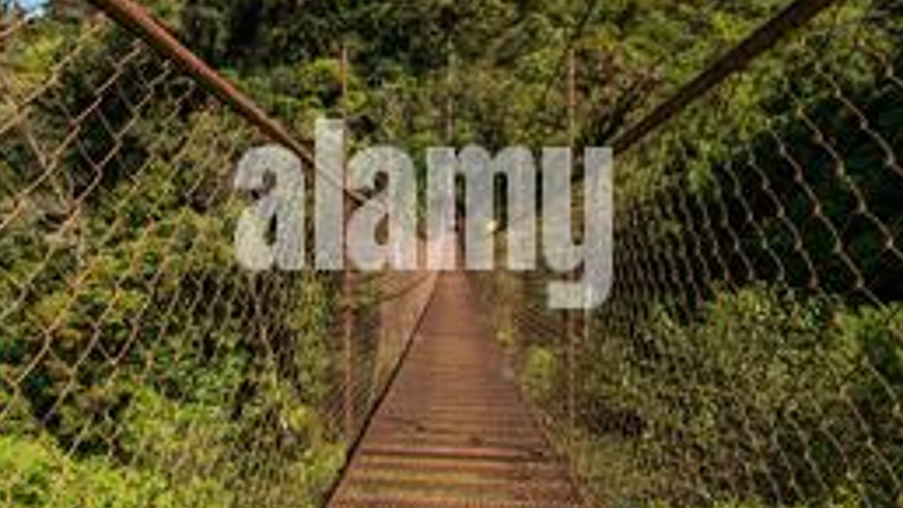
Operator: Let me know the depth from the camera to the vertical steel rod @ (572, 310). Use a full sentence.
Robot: From where the picture was taken, the vertical steel rod @ (572, 310) is about 3.93 m away.
